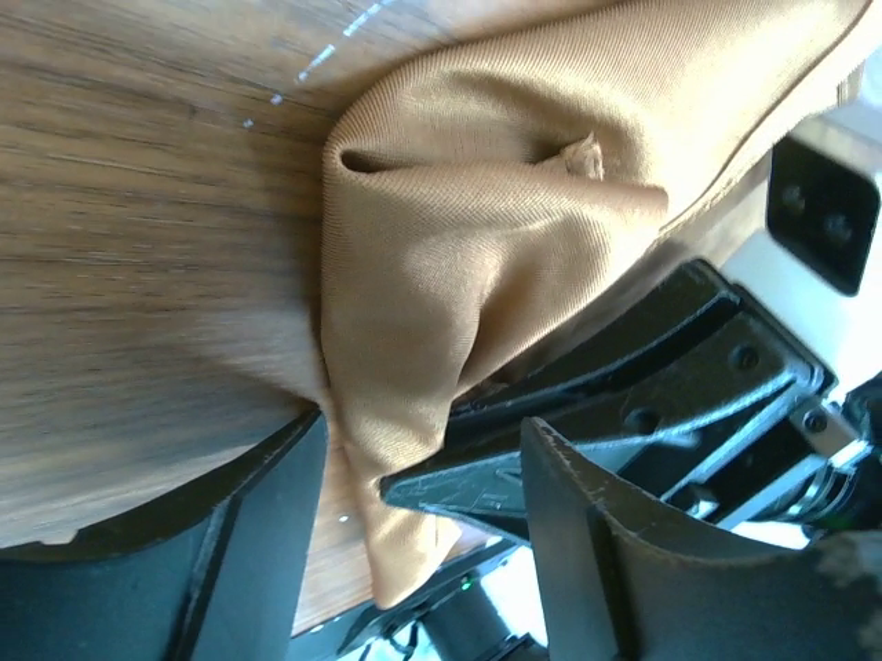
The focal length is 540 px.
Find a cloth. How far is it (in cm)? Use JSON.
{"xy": [510, 171], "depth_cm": 9.0}
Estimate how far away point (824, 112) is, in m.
0.147
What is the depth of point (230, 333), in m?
0.108
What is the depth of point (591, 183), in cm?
9.5
